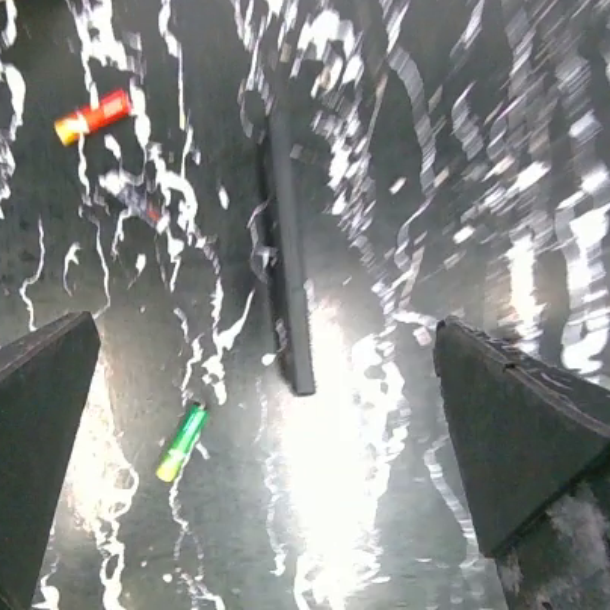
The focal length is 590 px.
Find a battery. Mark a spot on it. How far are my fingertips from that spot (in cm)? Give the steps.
Where the fingertips would meet: pixel (261, 329), depth ~ 14.9 cm
Battery: pixel (187, 432), depth ~ 32.0 cm
Ahead = object depth - fingertip depth = 32.0 - 14.9 = 17.1 cm
Right of the fingertips ~ -4.2 cm
Down from the fingertips ~ 7.8 cm
Distance = sqrt(ahead**2 + right**2 + down**2) = sqrt(17.1**2 + (-4.2)**2 + 7.8**2) = 19.3 cm
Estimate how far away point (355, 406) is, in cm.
33.6
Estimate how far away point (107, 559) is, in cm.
32.2
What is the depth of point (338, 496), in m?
0.332
